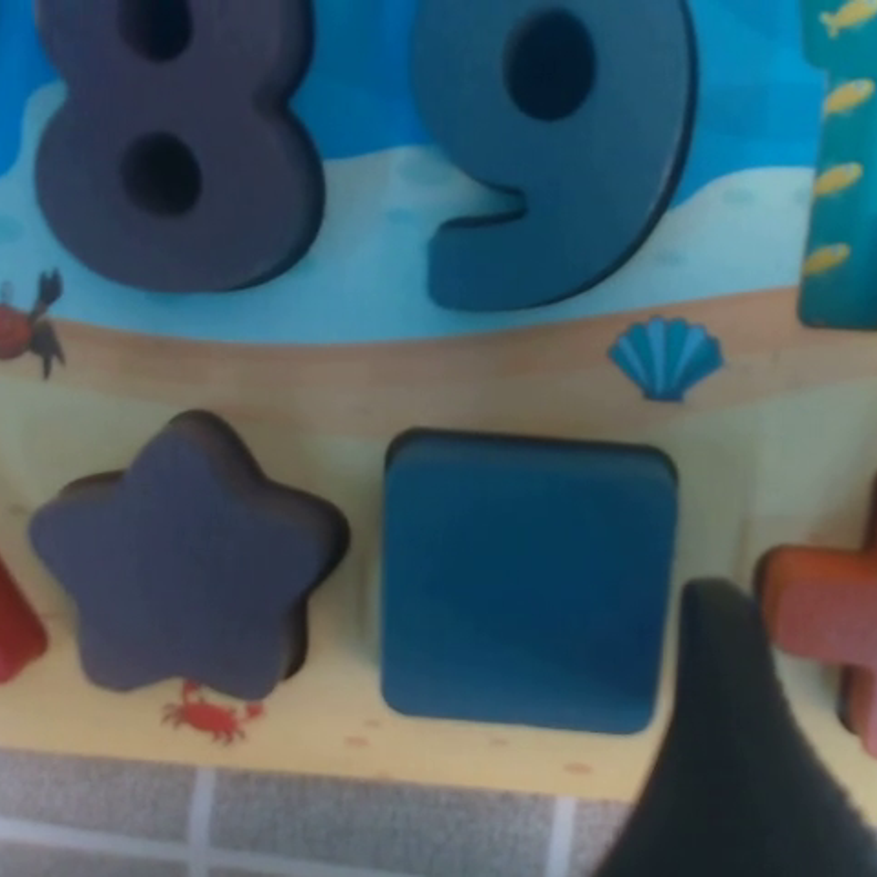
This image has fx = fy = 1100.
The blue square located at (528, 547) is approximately 33 mm in width.
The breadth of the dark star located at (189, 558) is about 33 mm.
